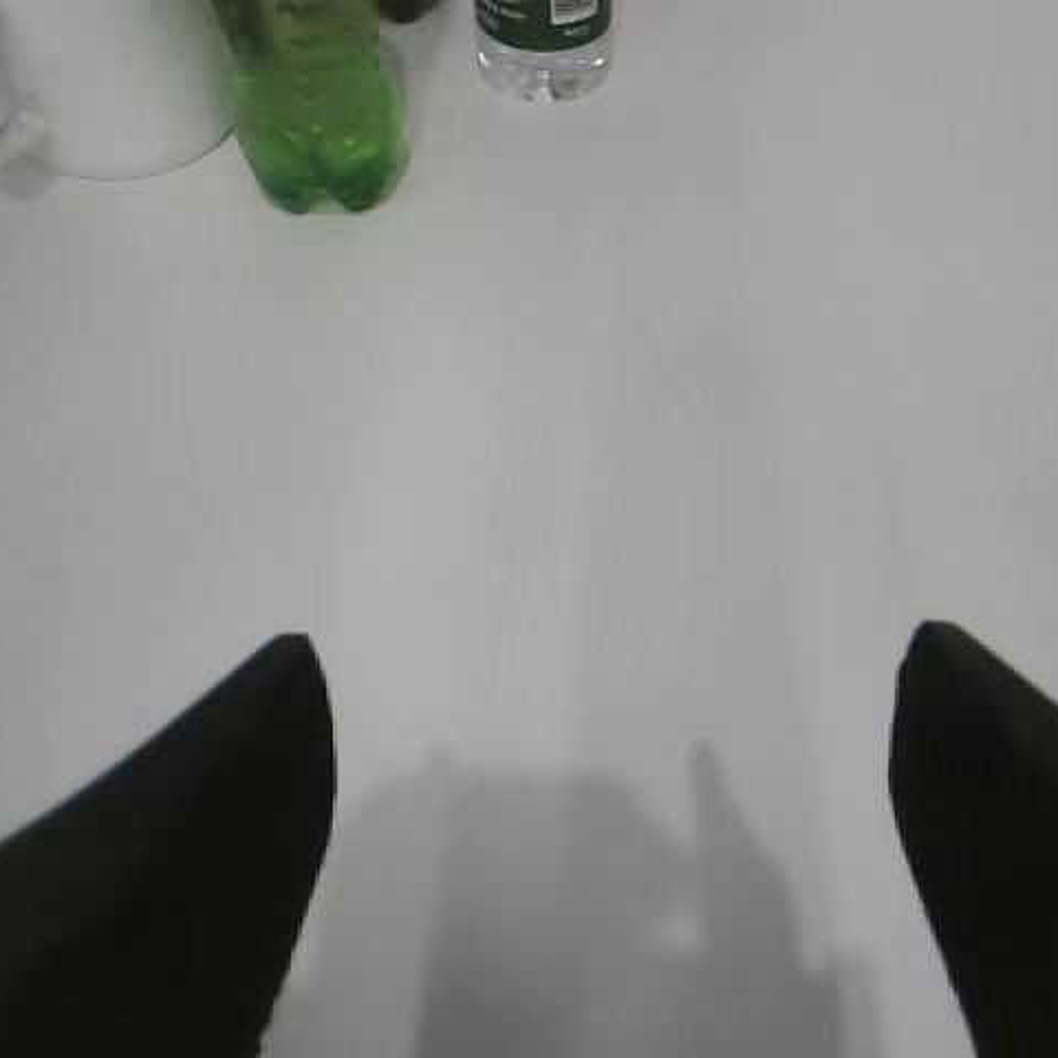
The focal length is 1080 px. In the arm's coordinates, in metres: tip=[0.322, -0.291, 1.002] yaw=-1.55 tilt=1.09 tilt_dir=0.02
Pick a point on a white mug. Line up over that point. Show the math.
White mug: pixel (87, 91)
Spot straight below the gripper: (609, 1041)
Error right in the image ≈ -0.176 m
Error up in the image ≈ 0.286 m
Image right, in the arm's axes = (cos(yaw), sin(yaw)) = (cos(-1.55), sin(-1.55)) = (0.021, -1.000)
Image up, in the arm's axes = (-sin(yaw), cos(yaw)) = (1.000, 0.021)
Move = error right × image right + error up × image up = -0.176 × (0.021, -1.000) + 0.286 × (1.000, 0.021) = (0.282, 0.182) m
Target = tip + move = (0.322, -0.291) + (0.282, 0.182) = (0.604, -0.109) m
Length of the move = √(0.282² + 0.182²) = 0.336 m
Lined up already (within 0.02 m)? 0.336 ≥ 0.02, so no
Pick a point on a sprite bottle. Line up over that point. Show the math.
Sprite bottle: pixel (320, 113)
Spot straight below the gripper: (609, 1041)
Error right in the image ≈ -0.095 m
Error up in the image ≈ 0.273 m
Image right, in the arm's axes = (cos(yaw), sin(yaw)) = (cos(-1.55), sin(-1.55)) = (0.021, -1.000)
Image up, in the arm's axes = (-sin(yaw), cos(yaw)) = (1.000, 0.021)
Move = error right × image right + error up × image up = -0.095 × (0.021, -1.000) + 0.273 × (1.000, 0.021) = (0.271, 0.101) m
Target = tip + move = (0.322, -0.291) + (0.271, 0.101) = (0.593, -0.190) m
Length of the move = √(0.271² + 0.101²) = 0.289 m
Lined up already (within 0.02 m)? 0.289 ≥ 0.02, so no
